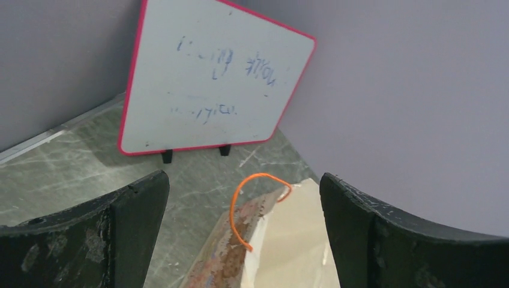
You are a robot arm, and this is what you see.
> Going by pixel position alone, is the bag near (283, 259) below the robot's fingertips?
Yes.
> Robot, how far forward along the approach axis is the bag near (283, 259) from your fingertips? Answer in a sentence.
Along where the gripper points, the separation between its tips and the bag near (283, 259) is 2.2 inches.
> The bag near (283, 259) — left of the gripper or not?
No.
